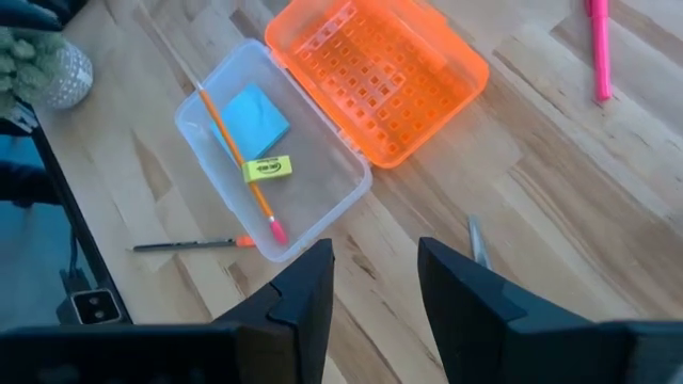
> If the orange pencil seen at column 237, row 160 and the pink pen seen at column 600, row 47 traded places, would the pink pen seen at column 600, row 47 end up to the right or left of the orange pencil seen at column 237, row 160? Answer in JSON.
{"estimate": "left"}
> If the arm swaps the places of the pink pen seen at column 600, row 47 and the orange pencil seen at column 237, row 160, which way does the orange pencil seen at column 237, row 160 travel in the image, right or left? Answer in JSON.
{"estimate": "right"}
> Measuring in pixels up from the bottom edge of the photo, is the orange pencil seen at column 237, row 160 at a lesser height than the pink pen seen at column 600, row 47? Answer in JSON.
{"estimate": "yes"}
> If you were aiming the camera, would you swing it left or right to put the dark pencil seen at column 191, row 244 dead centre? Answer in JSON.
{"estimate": "left"}
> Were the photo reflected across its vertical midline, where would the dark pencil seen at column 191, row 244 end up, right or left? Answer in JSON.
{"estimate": "right"}
